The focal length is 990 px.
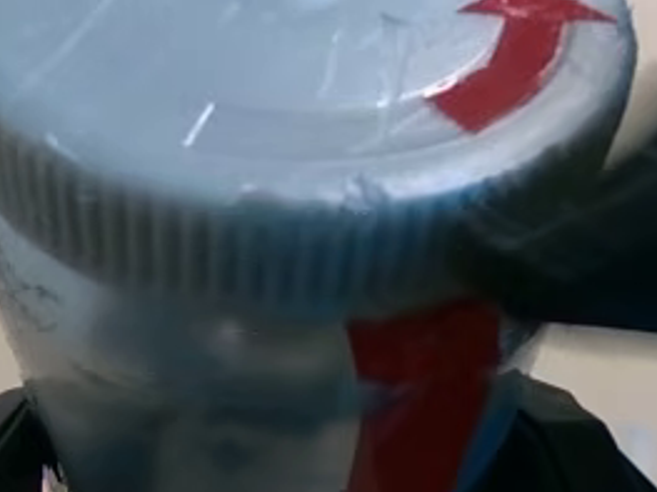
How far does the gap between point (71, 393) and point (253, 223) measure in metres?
0.030

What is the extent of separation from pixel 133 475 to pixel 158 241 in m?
0.030

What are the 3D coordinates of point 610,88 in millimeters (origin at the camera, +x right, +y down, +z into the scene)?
(21, -12, 81)

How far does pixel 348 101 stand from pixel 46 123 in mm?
22

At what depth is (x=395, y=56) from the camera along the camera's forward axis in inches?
3.18

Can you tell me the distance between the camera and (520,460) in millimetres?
104

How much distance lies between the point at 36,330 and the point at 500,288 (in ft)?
0.128

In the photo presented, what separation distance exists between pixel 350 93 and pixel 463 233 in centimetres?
1.4

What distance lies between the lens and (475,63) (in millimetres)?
81

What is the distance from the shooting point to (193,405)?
8.0 cm

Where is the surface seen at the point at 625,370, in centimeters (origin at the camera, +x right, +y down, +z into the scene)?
(9.6, 4.2, 33.5)

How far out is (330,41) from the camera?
81mm

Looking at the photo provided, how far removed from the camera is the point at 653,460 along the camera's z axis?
0.992ft

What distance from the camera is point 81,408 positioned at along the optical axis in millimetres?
87

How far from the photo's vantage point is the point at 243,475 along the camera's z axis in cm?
8.6

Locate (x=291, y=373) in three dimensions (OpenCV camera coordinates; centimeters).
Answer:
(-0.3, 1.0, 7.7)

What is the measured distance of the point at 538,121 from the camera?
76 millimetres
